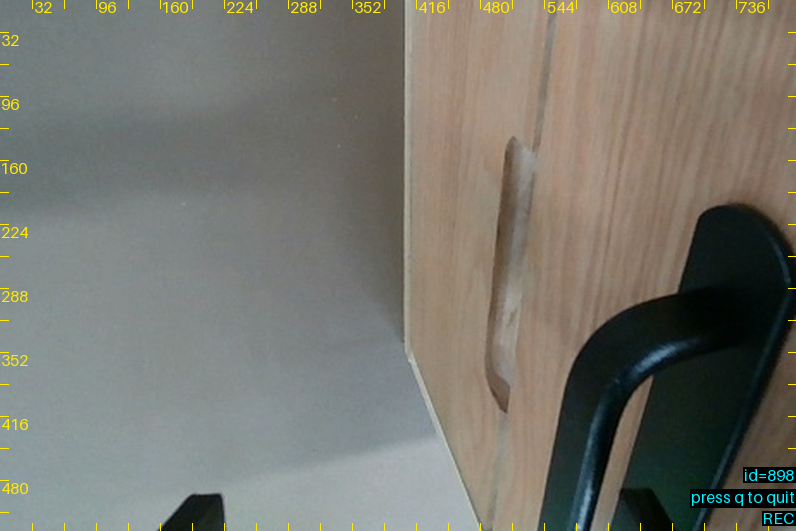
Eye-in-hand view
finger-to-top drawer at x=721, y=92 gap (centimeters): 11.0
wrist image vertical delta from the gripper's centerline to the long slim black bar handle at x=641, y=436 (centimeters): up 0.3
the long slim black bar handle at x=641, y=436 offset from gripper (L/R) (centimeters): right 5.8
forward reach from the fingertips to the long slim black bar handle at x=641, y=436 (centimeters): 1.2
